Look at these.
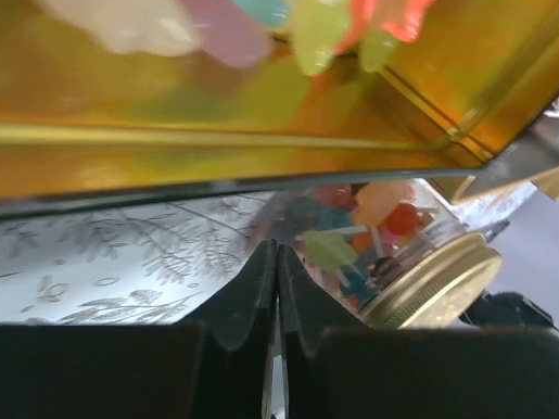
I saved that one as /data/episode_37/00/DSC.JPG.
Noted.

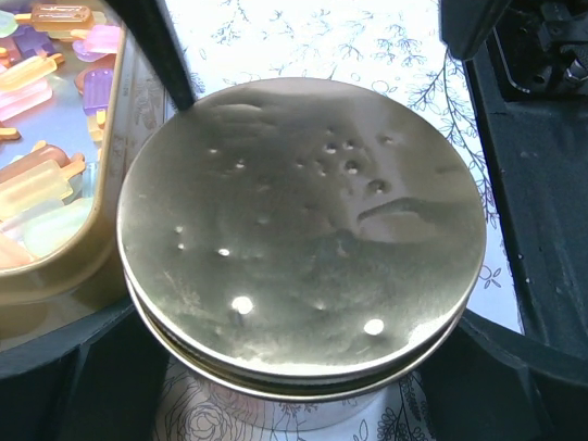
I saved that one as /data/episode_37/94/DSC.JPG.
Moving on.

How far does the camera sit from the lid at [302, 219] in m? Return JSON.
{"estimate_m": 0.090}
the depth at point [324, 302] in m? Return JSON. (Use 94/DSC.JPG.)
{"estimate_m": 0.080}
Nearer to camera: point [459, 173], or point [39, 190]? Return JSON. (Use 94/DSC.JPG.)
{"estimate": "point [459, 173]"}
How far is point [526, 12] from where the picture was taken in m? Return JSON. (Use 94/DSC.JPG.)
{"estimate_m": 0.246}
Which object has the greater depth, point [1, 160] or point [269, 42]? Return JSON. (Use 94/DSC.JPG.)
{"estimate": "point [269, 42]"}
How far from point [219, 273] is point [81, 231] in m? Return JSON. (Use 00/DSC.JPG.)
{"estimate_m": 0.083}
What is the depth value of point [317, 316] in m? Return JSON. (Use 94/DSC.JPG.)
{"estimate_m": 0.078}
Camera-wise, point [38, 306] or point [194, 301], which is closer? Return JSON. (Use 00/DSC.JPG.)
{"estimate": "point [38, 306]"}
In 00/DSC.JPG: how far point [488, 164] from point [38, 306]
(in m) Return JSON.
{"estimate_m": 0.135}
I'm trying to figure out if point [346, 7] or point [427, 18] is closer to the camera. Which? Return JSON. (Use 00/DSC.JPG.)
{"estimate": "point [346, 7]"}
